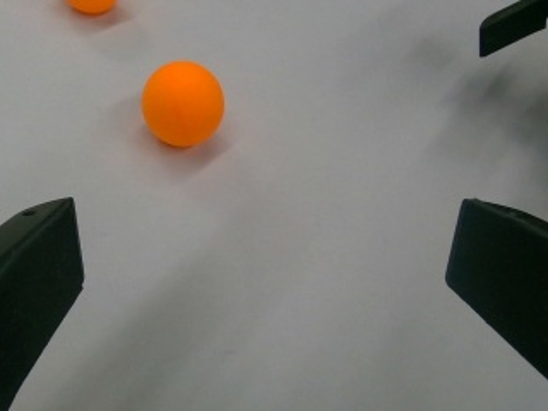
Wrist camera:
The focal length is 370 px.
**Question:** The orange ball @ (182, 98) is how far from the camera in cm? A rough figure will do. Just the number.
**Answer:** 17

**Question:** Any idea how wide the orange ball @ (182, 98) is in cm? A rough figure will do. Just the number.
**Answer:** 4

